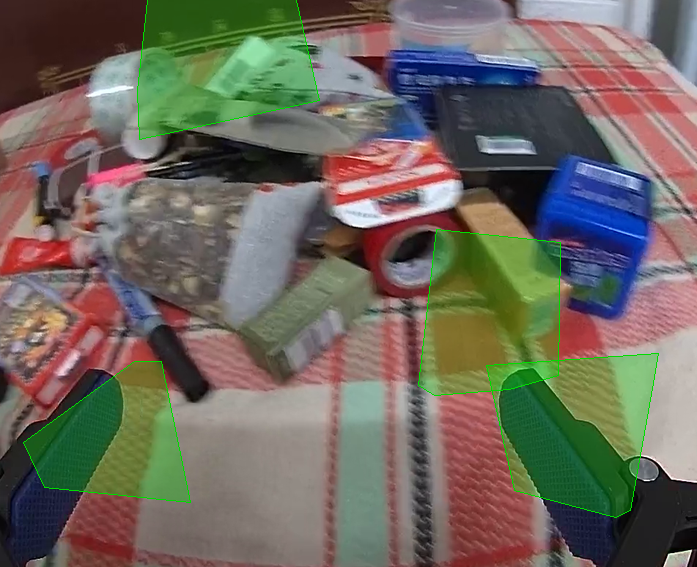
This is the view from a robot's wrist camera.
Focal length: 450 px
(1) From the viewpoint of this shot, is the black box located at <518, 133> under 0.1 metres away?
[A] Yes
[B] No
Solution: B
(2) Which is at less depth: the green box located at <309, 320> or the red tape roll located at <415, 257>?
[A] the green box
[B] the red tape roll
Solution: A
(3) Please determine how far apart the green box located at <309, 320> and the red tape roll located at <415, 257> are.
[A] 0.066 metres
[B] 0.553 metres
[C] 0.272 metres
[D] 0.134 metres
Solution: A
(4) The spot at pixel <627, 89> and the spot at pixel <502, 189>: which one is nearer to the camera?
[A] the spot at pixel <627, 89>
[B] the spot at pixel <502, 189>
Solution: B
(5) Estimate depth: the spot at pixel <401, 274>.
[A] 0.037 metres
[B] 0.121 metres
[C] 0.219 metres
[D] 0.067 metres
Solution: C
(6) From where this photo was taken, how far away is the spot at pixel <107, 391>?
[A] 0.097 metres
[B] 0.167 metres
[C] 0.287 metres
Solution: A
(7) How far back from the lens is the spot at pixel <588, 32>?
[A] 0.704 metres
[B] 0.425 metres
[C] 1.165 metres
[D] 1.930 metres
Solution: B
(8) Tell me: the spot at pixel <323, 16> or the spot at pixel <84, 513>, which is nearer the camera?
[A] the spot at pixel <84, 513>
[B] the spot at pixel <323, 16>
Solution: A
